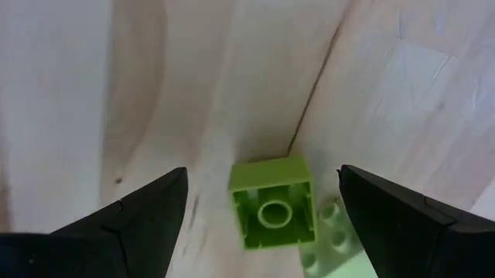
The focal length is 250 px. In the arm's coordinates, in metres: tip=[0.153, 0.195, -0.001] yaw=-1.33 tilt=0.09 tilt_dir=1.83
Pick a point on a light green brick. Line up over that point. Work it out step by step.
Light green brick: pixel (272, 202)
Where the gripper would land: (270, 180)
Gap right in the picture ≈ 0.001 m
Gap up in the picture ≈ -0.001 m
Picture right, in the arm's axes = (cos(yaw), sin(yaw)) = (cos(-1.33), sin(-1.33)) = (0.238, -0.971)
Picture up, in the arm's axes = (-sin(yaw), cos(yaw)) = (0.971, 0.238)
Move = gap right · picture right + gap up · picture up = 0.001 · (0.238, -0.971) + (-0.001) · (0.971, 0.238) = (-0.001, -0.001) m
New position = tip + move = (0.153, 0.195) + (-0.001, -0.001) = (0.152, 0.194) m
Length of the move = √((-0.001)² + (-0.001)²) = 0.001 m
Already lined up (within 0.02 m)? 0.001 < 0.02, so yes
